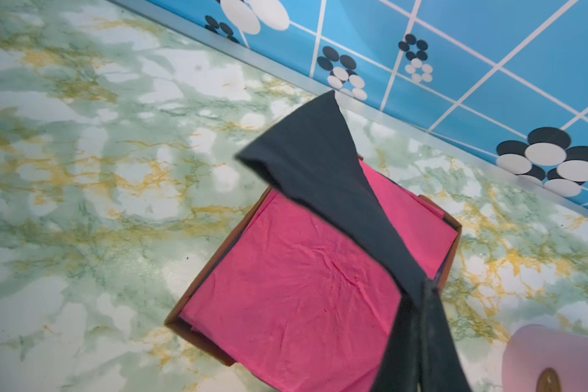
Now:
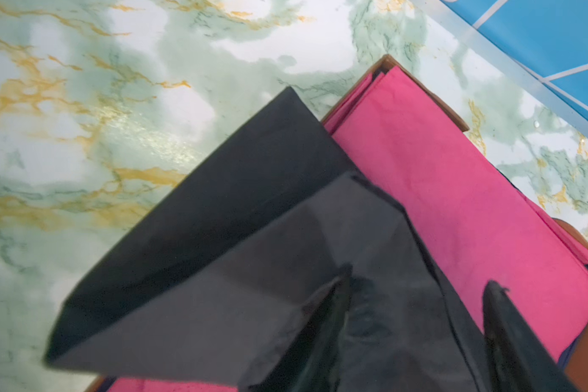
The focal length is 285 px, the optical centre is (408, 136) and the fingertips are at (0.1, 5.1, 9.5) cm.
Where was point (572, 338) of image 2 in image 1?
[441, 263]
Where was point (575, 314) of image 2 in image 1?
[441, 247]
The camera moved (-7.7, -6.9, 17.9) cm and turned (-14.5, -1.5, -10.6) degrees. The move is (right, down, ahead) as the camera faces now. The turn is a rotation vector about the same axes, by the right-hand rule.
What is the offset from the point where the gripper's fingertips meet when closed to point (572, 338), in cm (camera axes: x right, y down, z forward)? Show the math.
Match in image 1: (441, 263)
Lens distortion: small
Without the rotation = (441, 263) rotated by (14.5, 1.5, 10.6) degrees = (430, 188)
Parallax in y = 188 − 338 = -150 px
Pixels from centre = 188 − 136 = 52 px
Depth = (focal length × move down − pixels from centre × move ahead) ÷ parallax = (285 × (-6.9) − 52 × 17.9) ÷ (-150) = (-1966.5 − 930.8) ÷ (-150) = -2897.3 ÷ (-150) = 19.3 cm
Right of the camera ≈ 11.1 cm
Down from the camera ≈ 12.9 cm
Offset = (right, down, depth) − fingertips = (11.1, 12.9, 19.3) − (0.1, 5.1, 9.5) = (11.0, 7.8, 9.8) cm
Between the fingers? no
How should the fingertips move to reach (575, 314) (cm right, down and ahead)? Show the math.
Match in image 1: (441, 247)
Lens distortion: small
Without the rotation = (441, 247) rotated by (14.5, 1.5, 10.6) degrees = (433, 175)
Parallax in x = 433 − 575 = -142 px
Pixels from centre = 433 − 408 = 25 px
Depth = (focal length × move right − pixels from centre × move ahead) ÷ parallax = (285 × (-7.7) − 25 × 17.9) ÷ (-142) = (-2194.5 − 447.5) ÷ (-142) = -2642 ÷ (-142) = 18.6 cm
Right of the camera ≈ 10.9 cm
Down from the camera ≈ 10.9 cm
Offset = (right, down, depth) − fingertips = (10.9, 10.9, 18.6) − (0.1, 5.1, 9.5) = (10.8, 5.8, 9.1) cm
Between the fingers? no
